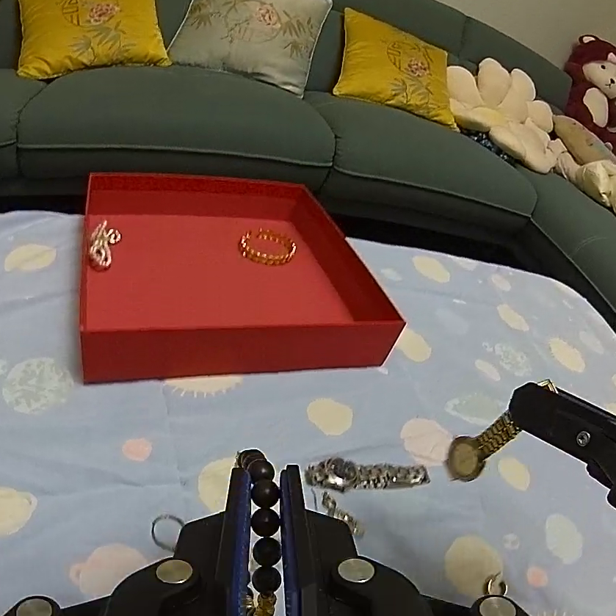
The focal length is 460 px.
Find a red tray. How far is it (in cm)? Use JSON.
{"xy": [238, 348], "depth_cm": 31.2}
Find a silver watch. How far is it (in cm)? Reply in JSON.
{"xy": [366, 474], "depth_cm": 29.6}
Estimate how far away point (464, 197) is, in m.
1.07
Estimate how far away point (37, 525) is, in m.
0.22
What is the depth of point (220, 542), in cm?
8.4
